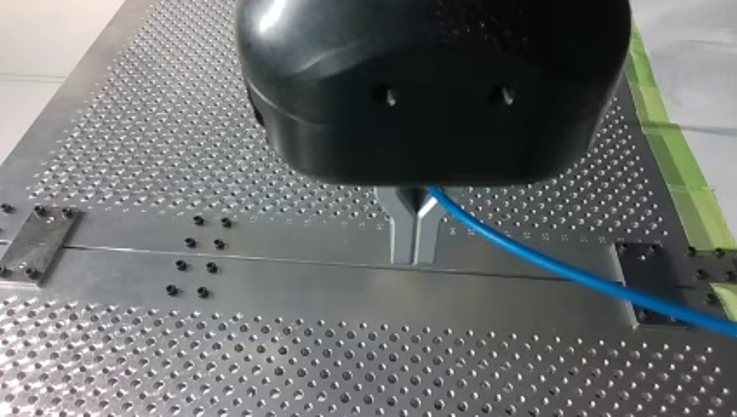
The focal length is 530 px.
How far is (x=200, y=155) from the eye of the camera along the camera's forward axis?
0.645 m

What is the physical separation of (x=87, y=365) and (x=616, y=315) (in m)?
0.488

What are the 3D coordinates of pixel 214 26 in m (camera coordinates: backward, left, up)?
(-0.838, 0.253, 0.313)

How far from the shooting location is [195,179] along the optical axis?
61.7cm

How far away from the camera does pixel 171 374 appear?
463 mm

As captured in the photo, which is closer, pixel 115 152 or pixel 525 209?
pixel 525 209

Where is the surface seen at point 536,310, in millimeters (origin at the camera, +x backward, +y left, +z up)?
(-512, -157, -83)

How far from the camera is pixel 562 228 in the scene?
1.904ft

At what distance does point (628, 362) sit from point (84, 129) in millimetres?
672

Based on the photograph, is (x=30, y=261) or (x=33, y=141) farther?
(x=33, y=141)

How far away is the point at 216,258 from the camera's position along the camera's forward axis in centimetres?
54.4

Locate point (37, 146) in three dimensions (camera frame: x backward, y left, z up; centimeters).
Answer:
(-64.7, 41.2, 9.6)

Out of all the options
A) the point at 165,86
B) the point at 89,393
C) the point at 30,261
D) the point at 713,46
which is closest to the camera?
the point at 89,393

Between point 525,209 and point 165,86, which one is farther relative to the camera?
point 165,86

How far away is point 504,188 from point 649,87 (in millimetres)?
314

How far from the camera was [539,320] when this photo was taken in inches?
19.86

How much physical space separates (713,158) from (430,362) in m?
0.465

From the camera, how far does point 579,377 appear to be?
46.7 cm

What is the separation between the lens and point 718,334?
0.497 meters

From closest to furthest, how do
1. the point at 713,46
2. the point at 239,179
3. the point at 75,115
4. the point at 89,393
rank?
the point at 89,393
the point at 239,179
the point at 75,115
the point at 713,46

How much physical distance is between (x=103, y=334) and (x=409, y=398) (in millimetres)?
284

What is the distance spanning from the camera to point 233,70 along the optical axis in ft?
2.498

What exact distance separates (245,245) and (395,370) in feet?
0.679
